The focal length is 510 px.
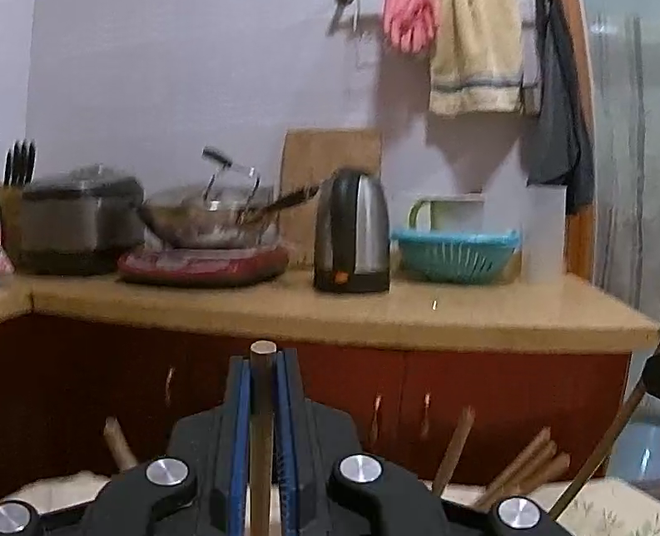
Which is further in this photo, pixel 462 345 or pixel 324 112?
pixel 324 112

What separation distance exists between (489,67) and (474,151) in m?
0.222

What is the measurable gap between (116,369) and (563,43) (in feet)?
4.119

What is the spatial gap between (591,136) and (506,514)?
128.2 cm

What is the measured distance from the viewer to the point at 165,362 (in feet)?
2.801

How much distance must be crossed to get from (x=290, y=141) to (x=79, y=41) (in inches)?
32.80

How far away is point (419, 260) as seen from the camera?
1.066m

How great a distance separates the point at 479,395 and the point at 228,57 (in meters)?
1.110

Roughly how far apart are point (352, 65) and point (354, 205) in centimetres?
56.3

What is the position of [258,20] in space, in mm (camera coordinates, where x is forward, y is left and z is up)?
(1308, 187, 696)

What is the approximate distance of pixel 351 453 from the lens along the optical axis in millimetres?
92

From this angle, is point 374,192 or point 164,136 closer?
point 374,192

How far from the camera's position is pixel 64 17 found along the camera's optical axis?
142.4 centimetres

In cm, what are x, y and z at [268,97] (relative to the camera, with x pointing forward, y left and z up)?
(133.2, 16.2, 46.4)

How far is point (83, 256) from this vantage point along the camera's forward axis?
1.024 metres

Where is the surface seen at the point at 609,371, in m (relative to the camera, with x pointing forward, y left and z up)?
(0.714, -0.449, -0.166)

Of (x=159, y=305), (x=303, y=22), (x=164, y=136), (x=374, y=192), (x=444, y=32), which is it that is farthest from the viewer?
(x=164, y=136)

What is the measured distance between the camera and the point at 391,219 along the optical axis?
1159 millimetres

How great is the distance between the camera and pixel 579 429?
0.739 metres

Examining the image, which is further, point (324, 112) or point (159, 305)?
point (324, 112)

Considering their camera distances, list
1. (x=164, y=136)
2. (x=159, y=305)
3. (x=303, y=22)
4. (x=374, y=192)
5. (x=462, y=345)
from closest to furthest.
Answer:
(x=462, y=345) < (x=159, y=305) < (x=374, y=192) < (x=303, y=22) < (x=164, y=136)

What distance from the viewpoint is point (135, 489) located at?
0.072 m

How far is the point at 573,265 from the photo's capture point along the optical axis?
1.207 m
